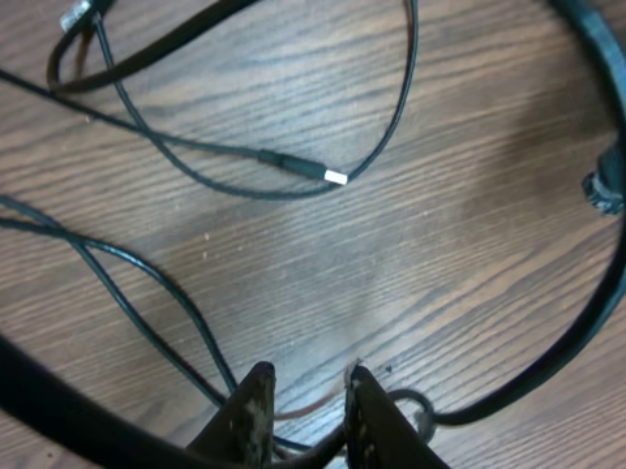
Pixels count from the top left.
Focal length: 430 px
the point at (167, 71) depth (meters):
0.226
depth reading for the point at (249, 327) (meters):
0.247
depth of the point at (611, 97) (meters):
0.264
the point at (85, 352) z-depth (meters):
0.235
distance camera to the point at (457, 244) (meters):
0.259
